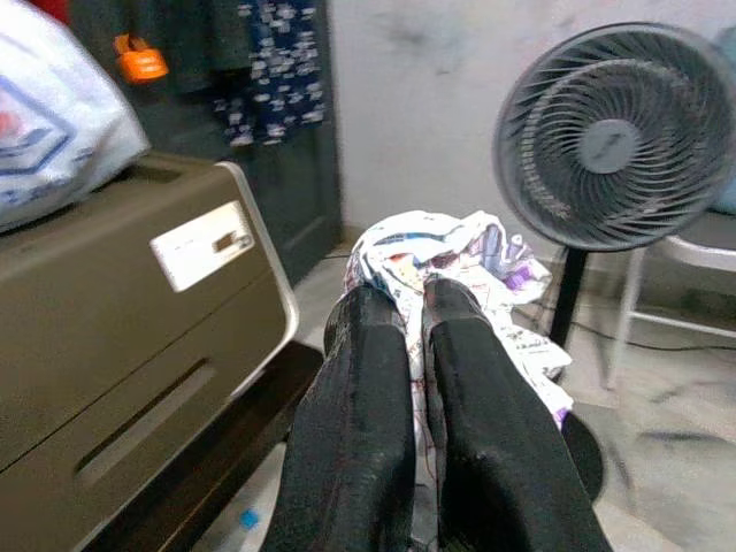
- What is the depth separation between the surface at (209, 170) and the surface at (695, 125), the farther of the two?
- 6.9 centimeters.
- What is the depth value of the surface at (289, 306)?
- 51.9 centimeters.
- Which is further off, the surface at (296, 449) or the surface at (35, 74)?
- The surface at (35, 74).
